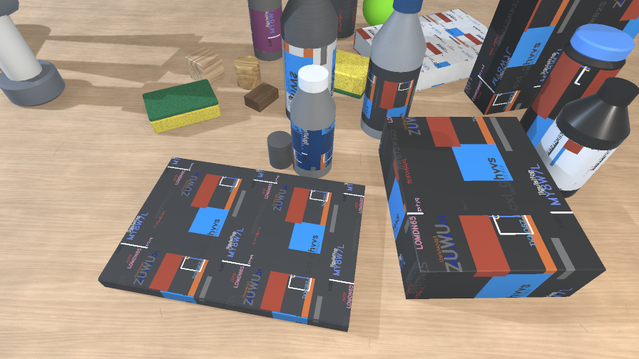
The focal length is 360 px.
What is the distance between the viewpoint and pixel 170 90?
1.638 feet

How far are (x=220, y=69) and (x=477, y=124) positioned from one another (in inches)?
14.99

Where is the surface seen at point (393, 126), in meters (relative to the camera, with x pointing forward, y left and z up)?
(0.415, -0.086, 0.062)

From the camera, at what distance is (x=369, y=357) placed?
30.9 cm

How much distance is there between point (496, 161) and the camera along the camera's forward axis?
1.256ft

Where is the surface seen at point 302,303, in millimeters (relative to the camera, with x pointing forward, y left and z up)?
(322, 15, -112)

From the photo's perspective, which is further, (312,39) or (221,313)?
(312,39)

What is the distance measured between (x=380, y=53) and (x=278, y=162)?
6.81 inches

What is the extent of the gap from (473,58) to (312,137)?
1.102 ft

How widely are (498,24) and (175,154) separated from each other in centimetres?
45.0

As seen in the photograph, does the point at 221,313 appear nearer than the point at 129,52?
Yes

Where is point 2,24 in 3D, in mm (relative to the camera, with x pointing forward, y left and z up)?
(446, 395, 193)

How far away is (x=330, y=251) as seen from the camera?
356mm

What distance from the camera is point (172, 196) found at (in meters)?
0.396

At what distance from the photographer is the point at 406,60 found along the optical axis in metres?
0.394

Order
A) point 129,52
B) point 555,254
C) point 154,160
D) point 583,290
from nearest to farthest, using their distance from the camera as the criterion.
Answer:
1. point 555,254
2. point 583,290
3. point 154,160
4. point 129,52

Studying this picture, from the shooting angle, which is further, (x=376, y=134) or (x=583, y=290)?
(x=376, y=134)

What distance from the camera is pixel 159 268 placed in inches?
13.38

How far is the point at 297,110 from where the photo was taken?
1.211 ft

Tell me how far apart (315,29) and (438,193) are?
0.220 m

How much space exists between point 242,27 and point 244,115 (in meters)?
0.258

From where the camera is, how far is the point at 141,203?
408 millimetres

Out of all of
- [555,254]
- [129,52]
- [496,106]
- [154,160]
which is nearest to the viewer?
[555,254]
